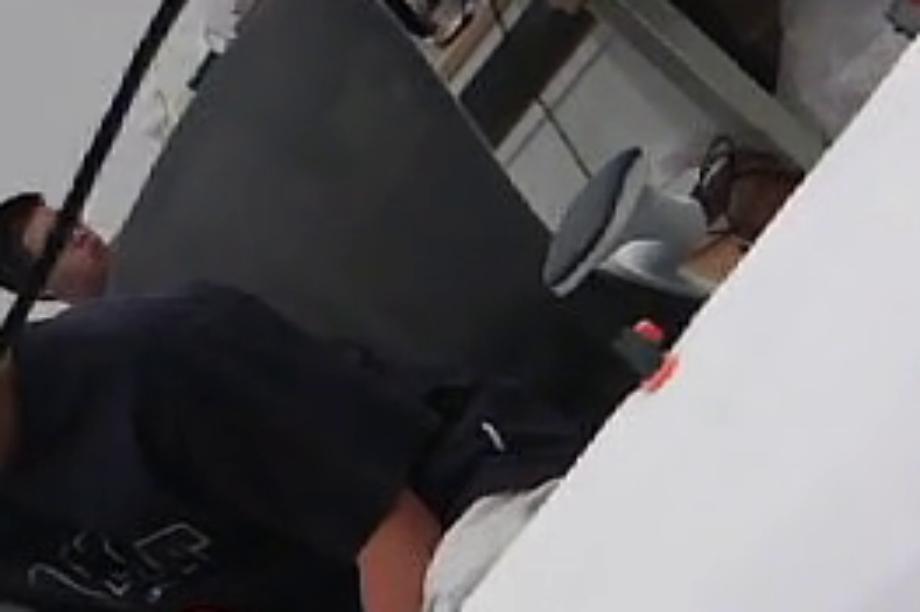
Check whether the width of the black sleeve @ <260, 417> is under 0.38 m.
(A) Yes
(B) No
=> A
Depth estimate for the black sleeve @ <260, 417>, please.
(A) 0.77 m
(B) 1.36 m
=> B
